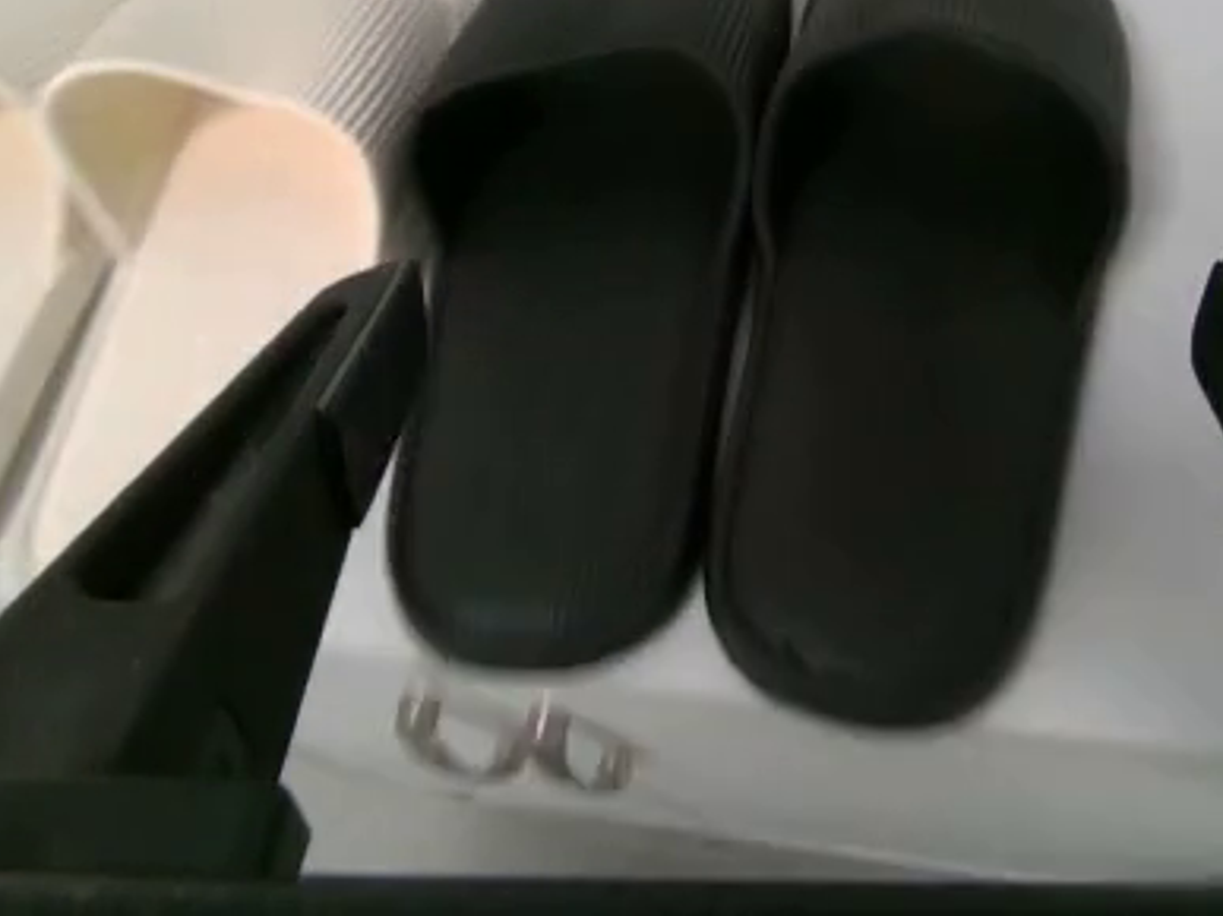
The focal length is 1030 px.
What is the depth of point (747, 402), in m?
0.274
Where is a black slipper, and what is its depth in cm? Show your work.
Location: (937, 184)
Opposite edges: (761, 277), (1082, 348)
Span in pixels = √((1082 - 761)² + (348 - 277)²) = 329 px
Physical span ≈ 8.9 cm
Distance from the camera = focal length · physical span / span in pixels = 1030 · 8.9 / 329 = 27.9 cm
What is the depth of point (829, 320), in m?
0.279
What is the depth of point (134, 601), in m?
0.078
